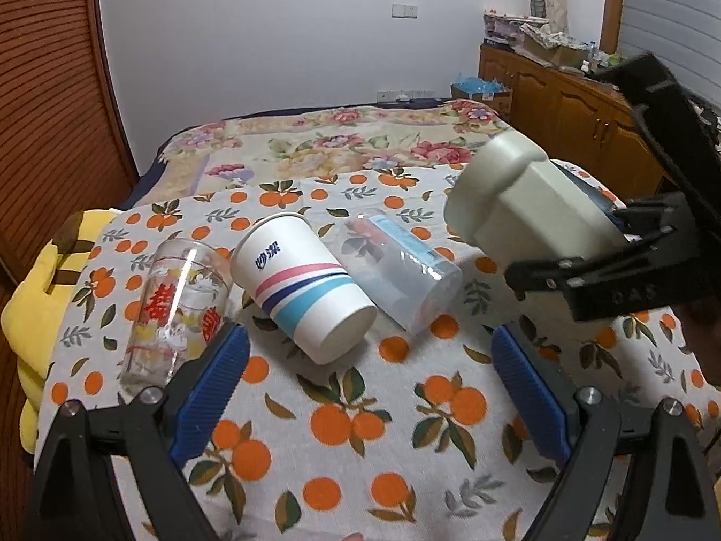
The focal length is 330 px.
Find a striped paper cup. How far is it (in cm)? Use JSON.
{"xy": [283, 265], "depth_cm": 19.1}
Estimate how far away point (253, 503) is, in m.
0.13
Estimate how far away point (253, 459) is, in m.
0.15
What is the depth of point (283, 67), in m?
1.82
